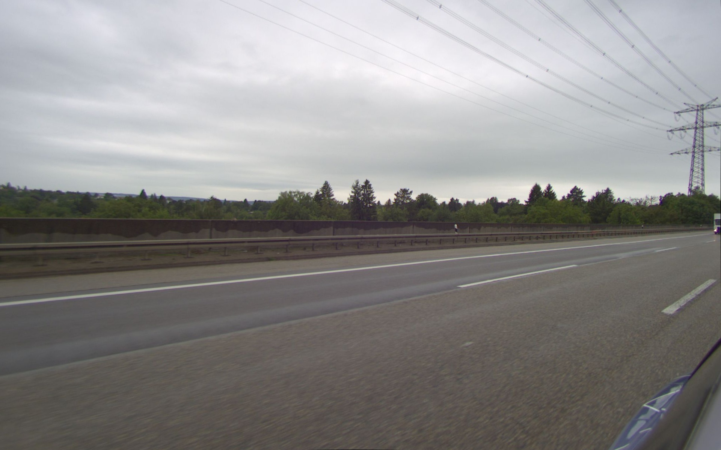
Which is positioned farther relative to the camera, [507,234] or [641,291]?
[507,234]

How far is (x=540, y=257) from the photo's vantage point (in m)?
15.2

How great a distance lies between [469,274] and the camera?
33.5 feet

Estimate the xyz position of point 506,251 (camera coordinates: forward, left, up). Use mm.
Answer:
(18484, -7498, -1452)

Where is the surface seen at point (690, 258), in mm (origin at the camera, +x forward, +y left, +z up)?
(15543, -13947, -1532)

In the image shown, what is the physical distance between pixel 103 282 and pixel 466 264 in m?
10.4

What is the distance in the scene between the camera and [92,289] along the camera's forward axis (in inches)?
303

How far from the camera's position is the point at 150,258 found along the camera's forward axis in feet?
40.4

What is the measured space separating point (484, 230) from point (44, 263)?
24.8 metres

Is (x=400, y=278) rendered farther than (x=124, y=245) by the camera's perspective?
No

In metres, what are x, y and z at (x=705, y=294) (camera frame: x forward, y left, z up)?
(7.68, -7.21, -1.47)

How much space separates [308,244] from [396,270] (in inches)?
286

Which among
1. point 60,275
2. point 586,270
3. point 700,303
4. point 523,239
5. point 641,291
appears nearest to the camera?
point 700,303

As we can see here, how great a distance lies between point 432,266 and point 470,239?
49.5 ft

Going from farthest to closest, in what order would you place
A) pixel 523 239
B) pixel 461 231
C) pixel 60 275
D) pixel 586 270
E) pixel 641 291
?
1. pixel 523 239
2. pixel 461 231
3. pixel 586 270
4. pixel 60 275
5. pixel 641 291

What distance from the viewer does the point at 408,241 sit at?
21966mm

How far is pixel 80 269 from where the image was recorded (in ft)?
34.6

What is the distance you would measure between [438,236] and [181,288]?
1635 cm

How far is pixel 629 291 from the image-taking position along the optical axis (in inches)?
315

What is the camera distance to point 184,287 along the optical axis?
8.01 meters

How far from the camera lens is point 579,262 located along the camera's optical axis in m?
13.3

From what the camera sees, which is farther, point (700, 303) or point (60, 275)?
point (60, 275)

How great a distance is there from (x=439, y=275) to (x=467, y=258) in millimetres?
5172
